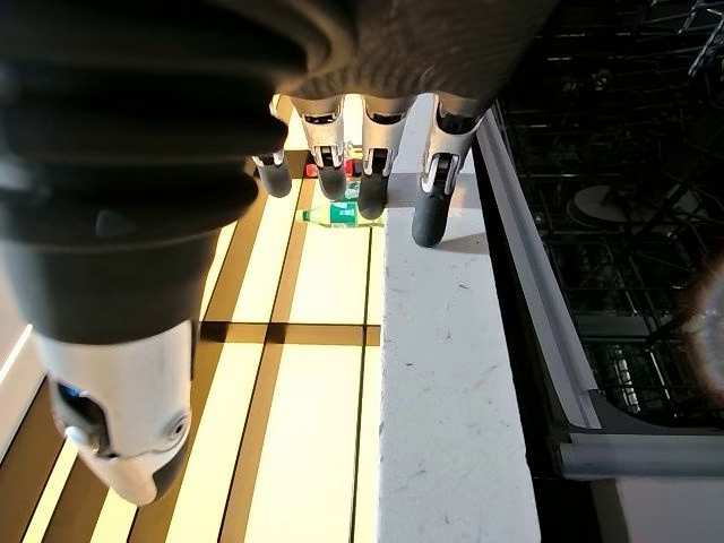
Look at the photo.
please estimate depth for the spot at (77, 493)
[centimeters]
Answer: 65.2 cm
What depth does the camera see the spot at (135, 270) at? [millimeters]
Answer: 56 mm
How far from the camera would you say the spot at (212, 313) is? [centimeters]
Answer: 82.8 cm
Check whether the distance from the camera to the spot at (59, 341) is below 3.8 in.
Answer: yes
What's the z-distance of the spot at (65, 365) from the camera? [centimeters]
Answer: 6.1 cm
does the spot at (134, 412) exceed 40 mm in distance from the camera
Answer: yes
